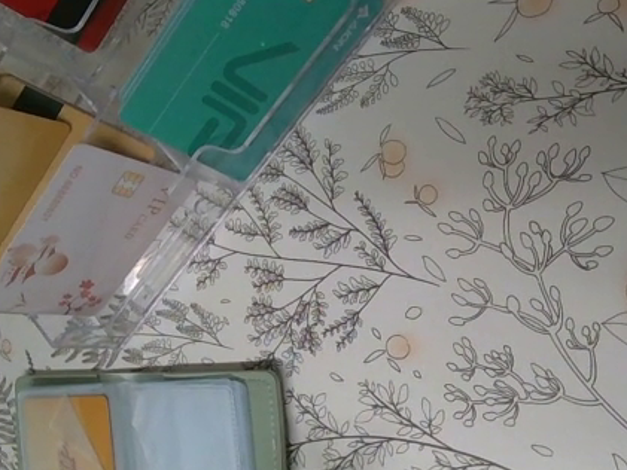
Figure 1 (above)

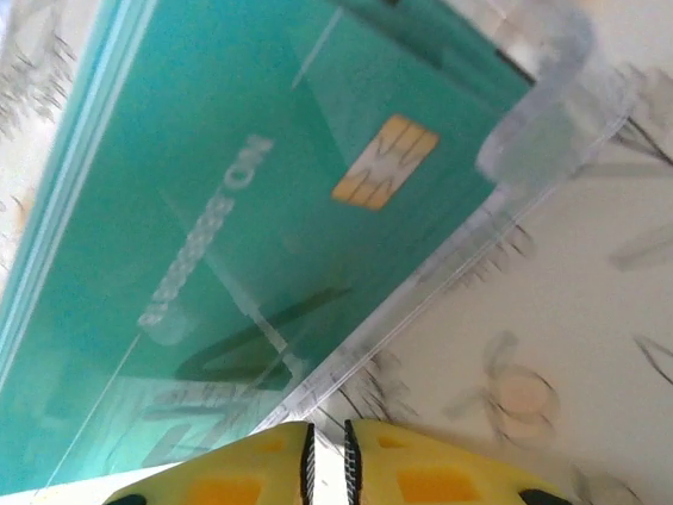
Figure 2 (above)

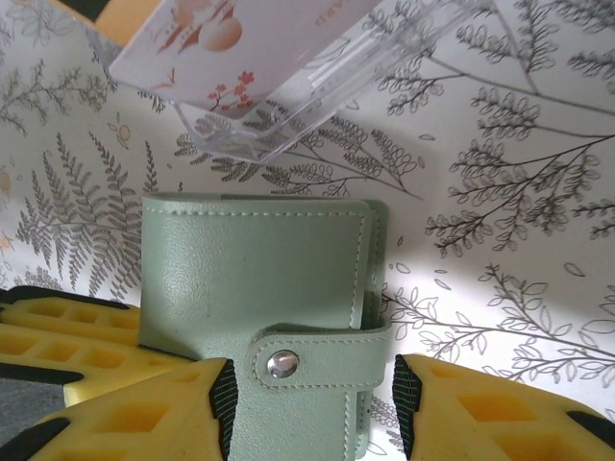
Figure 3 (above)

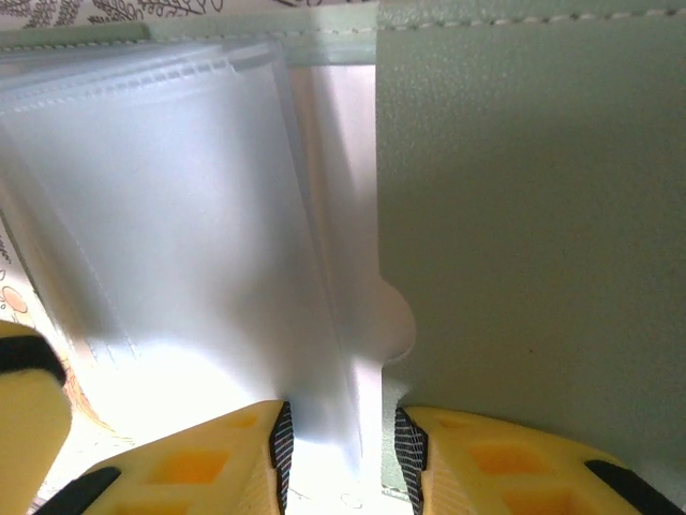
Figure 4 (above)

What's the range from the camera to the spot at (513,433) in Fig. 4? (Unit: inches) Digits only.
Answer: 2.9
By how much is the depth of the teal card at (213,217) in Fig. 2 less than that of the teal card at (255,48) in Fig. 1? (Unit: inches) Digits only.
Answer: 6.0
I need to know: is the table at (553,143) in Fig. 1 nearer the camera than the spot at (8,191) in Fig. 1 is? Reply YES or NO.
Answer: YES
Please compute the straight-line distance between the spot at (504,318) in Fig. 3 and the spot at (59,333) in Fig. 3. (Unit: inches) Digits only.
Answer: 5.4
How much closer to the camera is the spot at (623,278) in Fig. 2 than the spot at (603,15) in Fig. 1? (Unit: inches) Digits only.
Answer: 4.3
